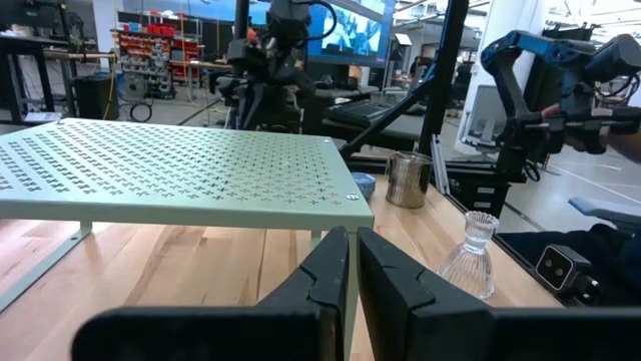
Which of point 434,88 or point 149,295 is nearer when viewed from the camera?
point 149,295

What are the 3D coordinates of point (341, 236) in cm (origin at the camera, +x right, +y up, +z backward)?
(0.5, -1.6, -9.6)

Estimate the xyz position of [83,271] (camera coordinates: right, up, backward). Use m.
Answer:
(-0.235, -0.086, -0.314)

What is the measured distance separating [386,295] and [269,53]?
1.656 feet

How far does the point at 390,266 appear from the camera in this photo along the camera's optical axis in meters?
0.076

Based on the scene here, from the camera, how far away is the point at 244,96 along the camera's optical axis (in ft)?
1.785

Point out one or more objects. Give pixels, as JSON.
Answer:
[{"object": "clear holder", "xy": [476, 255]}]

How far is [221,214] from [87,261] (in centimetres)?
21.6

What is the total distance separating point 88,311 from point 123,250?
83mm

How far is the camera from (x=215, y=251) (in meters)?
0.360

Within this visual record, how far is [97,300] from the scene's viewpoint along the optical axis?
28.5 cm

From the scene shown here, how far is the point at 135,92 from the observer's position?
3.071 metres

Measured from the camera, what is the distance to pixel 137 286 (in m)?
0.303

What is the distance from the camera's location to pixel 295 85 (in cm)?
55.1

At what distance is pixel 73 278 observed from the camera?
0.305 metres

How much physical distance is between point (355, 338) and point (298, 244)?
138 mm

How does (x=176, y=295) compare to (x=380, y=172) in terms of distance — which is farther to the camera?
(x=380, y=172)

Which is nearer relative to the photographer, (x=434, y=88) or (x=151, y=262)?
(x=151, y=262)
